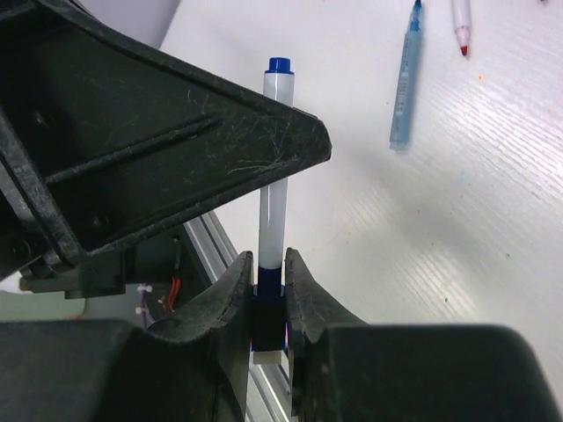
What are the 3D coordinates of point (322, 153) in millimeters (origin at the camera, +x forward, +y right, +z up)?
(112, 13, 19)

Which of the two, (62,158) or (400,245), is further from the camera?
(400,245)

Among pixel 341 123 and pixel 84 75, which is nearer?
pixel 84 75

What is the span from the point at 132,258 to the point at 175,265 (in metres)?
0.052

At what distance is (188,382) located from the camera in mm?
53

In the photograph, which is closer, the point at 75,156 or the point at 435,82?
the point at 75,156

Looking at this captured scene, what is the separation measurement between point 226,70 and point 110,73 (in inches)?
12.66

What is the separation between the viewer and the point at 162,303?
0.447 m

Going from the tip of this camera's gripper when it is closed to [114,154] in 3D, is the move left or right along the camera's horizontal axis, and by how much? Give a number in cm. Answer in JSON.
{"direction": "left", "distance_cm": 4.3}

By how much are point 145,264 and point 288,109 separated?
32.7 cm

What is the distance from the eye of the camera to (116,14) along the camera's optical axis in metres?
0.472

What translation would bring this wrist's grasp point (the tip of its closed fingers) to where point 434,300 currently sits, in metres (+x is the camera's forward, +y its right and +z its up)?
(0.073, 0.102, -0.037)

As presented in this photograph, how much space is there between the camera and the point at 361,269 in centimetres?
26.0

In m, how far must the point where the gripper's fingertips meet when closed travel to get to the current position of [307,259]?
0.151

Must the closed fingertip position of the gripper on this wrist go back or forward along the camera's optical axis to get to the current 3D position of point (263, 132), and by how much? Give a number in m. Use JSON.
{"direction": "back", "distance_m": 0.042}

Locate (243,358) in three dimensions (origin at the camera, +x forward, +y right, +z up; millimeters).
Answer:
(94, -11, -39)

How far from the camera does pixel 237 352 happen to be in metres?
0.082

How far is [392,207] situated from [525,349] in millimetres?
220

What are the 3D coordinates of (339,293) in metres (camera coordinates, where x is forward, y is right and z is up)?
(0.272, 0.044, -0.062)

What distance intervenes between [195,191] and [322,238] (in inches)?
7.49

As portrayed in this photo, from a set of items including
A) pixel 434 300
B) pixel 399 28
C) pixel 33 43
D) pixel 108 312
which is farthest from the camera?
pixel 108 312

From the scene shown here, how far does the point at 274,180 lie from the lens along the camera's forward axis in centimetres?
11.2

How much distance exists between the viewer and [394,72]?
0.824ft

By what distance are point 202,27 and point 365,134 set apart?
0.961 feet

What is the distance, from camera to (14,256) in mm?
89

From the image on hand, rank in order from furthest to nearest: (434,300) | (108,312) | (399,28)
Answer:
(108,312) → (399,28) → (434,300)

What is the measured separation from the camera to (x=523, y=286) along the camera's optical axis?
18.9 centimetres
